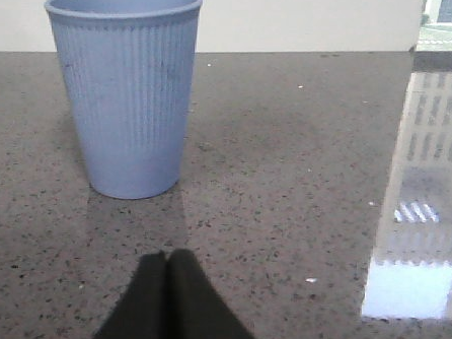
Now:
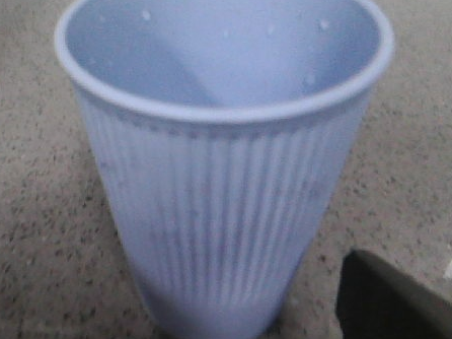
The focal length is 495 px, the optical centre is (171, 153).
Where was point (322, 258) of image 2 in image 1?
[204, 166]
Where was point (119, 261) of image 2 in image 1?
[77, 171]
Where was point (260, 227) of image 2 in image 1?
[144, 89]
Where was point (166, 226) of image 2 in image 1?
[98, 91]
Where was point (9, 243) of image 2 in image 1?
[6, 166]
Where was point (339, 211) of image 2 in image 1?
[218, 148]
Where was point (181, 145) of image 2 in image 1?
[101, 34]
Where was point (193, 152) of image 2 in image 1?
[106, 38]
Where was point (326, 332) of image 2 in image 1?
[200, 193]
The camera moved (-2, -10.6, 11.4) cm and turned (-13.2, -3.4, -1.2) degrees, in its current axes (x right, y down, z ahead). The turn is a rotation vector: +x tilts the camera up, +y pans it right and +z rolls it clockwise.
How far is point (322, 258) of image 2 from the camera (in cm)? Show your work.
Same point in image 1: (204, 166)
Lens distortion: small
Corrected for the turn = (204, 166) rotated by (13.2, 3.4, 1.2) degrees = (236, 51)
Parallax in y = 51 - 258 = -207 px
Pixels from centre = 51 - 153 = -102 px
Depth = (focal length * move down - pixels from centre * move ahead) / parallax = (495 * (-10.6) - (-102) * 11.4) / (-207) = (-5247 - (-1162.8)) / (-207) = -4084.2 / (-207) = 19.7 cm
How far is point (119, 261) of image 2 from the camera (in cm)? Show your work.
Same point in image 1: (77, 171)
Lens distortion: small
Corrected for the turn = (77, 171) rotated by (13.2, 3.4, 1.2) degrees = (107, 54)
Parallax in y = 54 - 261 = -207 px
Pixels from centre = 54 - 153 = -99 px
Depth = (focal length * move down - pixels from centre * move ahead) / parallax = (495 * (-10.6) - (-99) * 11.4) / (-207) = (-5247 - (-1128.6)) / (-207) = -4118.4 / (-207) = 19.9 cm
